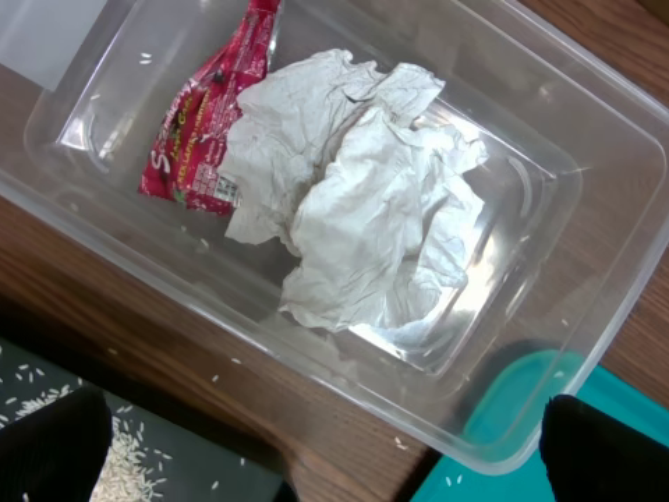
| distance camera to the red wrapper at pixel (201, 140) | 263 millimeters |
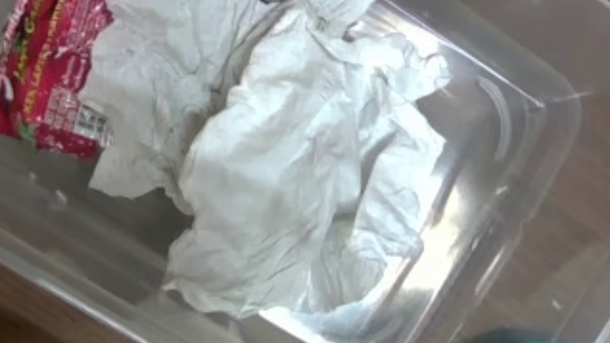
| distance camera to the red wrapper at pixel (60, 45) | 256 millimeters |
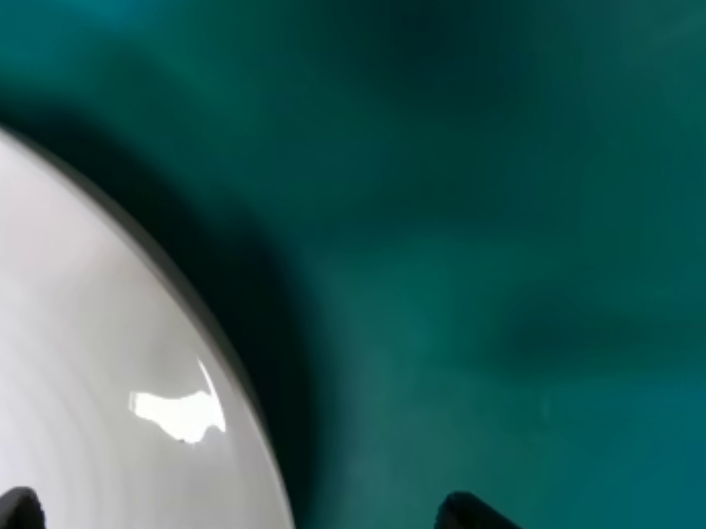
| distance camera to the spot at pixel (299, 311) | 125 millimeters |
